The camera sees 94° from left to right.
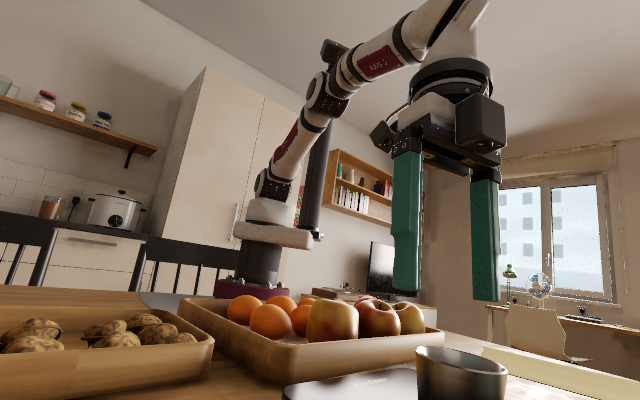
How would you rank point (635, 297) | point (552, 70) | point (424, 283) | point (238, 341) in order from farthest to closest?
point (424, 283) → point (635, 297) → point (552, 70) → point (238, 341)

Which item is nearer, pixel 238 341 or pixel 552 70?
pixel 238 341

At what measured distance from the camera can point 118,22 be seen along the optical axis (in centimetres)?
209.7

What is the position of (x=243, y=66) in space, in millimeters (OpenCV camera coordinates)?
(-696, -1214, 2711)

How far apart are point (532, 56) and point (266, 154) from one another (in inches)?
81.63

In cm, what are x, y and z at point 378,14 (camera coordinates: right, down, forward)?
(39.6, -125.5, 201.6)

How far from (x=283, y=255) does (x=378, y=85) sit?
1766 mm

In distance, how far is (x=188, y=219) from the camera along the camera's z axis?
1823 mm

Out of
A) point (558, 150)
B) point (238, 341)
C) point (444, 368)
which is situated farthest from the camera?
point (558, 150)

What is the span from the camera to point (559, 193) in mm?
4783

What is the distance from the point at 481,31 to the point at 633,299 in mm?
2780

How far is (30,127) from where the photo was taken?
5.777ft

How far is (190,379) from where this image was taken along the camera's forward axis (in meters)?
0.238

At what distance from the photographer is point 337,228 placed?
331.0cm

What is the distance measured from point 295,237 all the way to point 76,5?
2.416 m

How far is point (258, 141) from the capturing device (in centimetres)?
218.3

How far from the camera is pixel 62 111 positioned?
1.861 meters

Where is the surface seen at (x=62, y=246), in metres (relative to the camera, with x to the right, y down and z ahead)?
(-1.242, 0.224, 1.438)

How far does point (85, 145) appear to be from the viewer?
6.306 ft

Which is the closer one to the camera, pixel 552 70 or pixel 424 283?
pixel 552 70

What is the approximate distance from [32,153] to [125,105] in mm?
607

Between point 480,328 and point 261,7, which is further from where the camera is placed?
point 480,328

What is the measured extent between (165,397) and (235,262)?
0.932 metres
